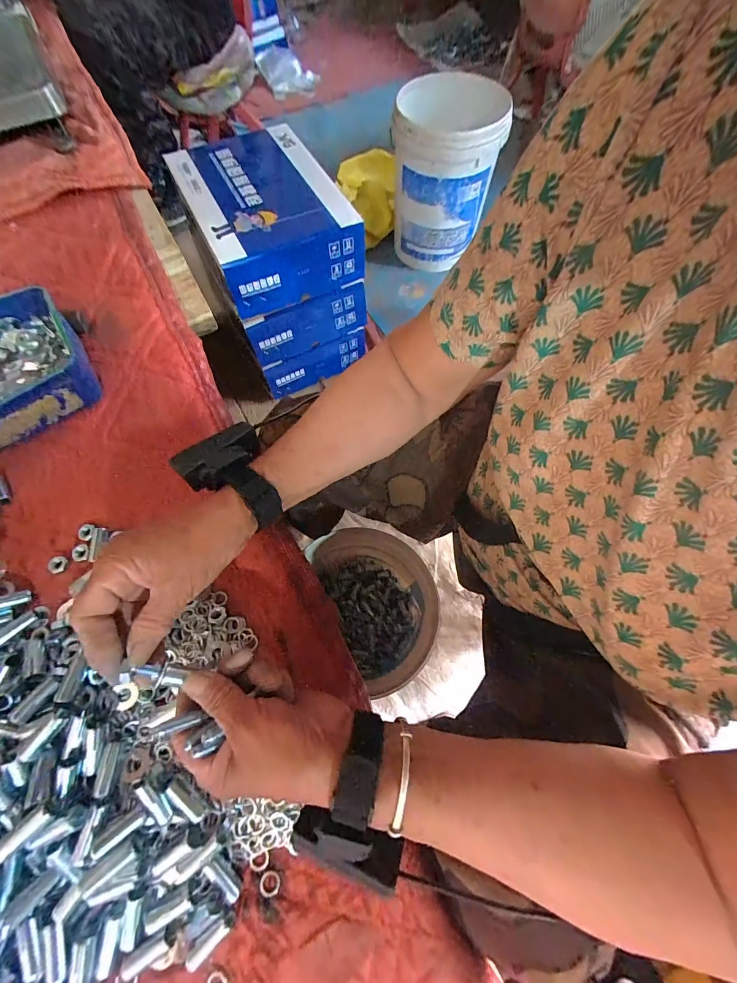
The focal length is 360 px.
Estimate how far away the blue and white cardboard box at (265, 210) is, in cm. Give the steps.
Edges: (235, 136), (311, 300)
Physical span ≈ 39.4 cm
Span in the image = sqrt((311 - 235)^2 + (300 - 136)^2) = 181 px
Distance = focal length * physical span / span in the image = 360 * 39.4 / 181 = 78.4 cm
